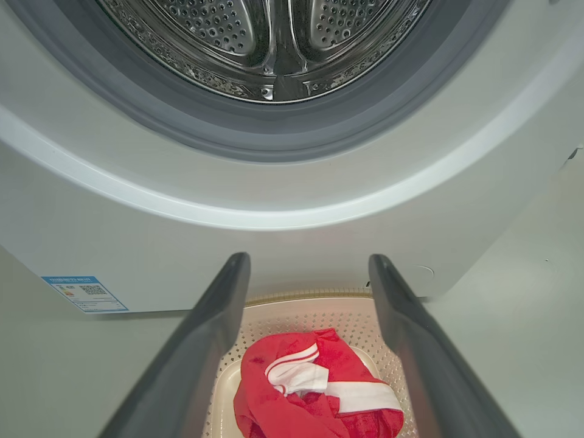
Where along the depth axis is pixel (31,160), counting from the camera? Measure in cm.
25.0 centimeters.
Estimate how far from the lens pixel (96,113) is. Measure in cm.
24.0 centimeters.
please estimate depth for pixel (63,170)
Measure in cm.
26.2 centimeters.
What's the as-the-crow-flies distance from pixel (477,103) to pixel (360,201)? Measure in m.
0.129 meters.
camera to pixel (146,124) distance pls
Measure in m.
0.248 meters.
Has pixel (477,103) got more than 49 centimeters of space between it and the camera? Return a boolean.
False
